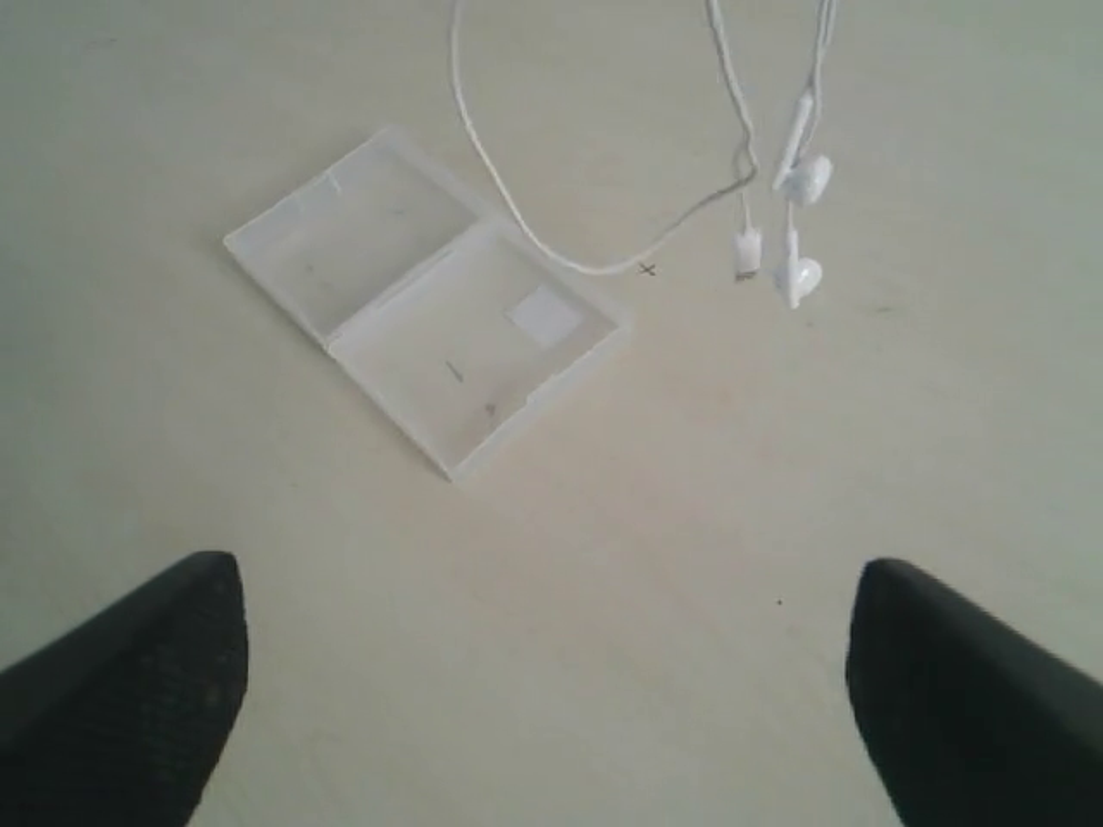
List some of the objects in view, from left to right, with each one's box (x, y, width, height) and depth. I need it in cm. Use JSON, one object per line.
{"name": "clear plastic box", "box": [226, 127, 405, 352], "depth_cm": 41.8}
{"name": "white wired earphones", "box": [772, 0, 66, 308], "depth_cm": 43.0}

